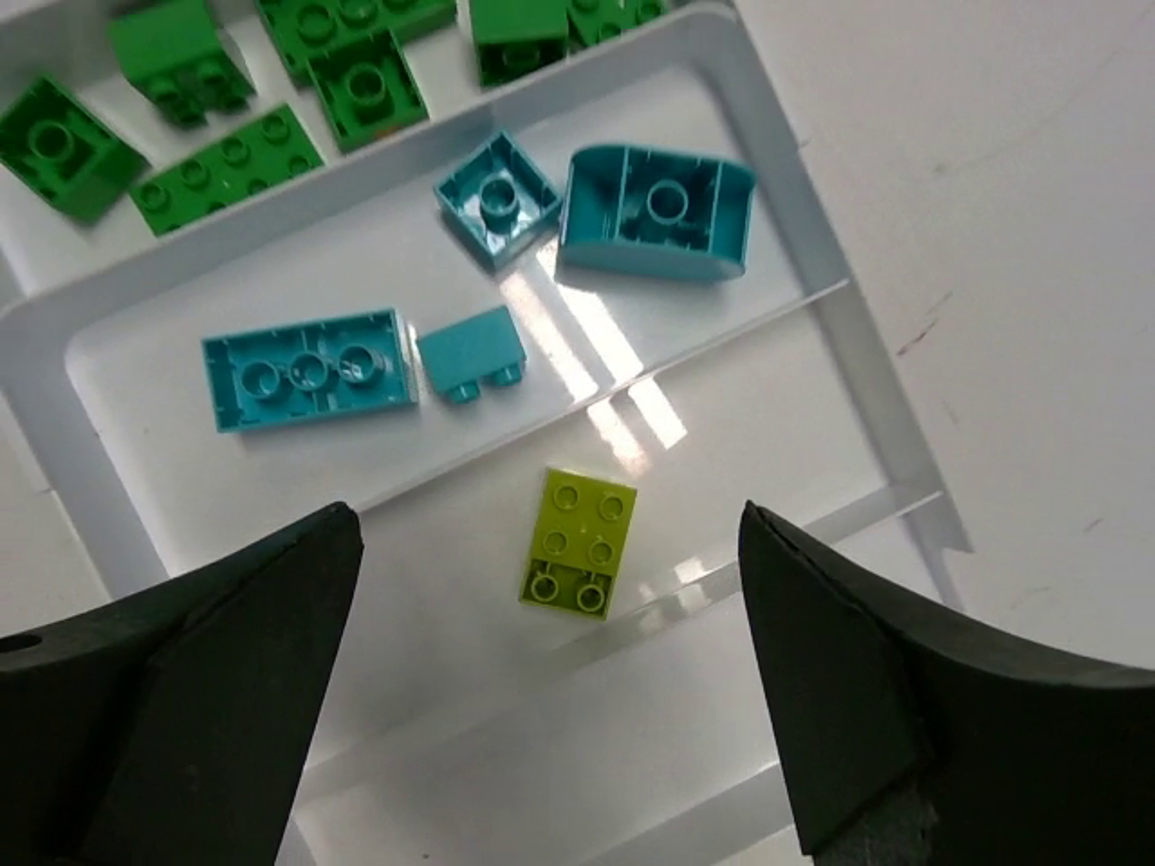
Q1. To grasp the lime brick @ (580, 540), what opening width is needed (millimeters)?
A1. about 32 millimeters

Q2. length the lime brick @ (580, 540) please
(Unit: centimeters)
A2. about 4.6 centimeters

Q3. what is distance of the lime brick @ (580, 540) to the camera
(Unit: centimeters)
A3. about 24.4 centimeters

